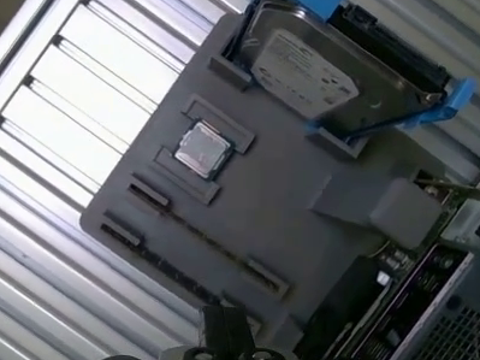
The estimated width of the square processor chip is 3.4 cm.
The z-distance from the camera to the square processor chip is 35.9 cm.
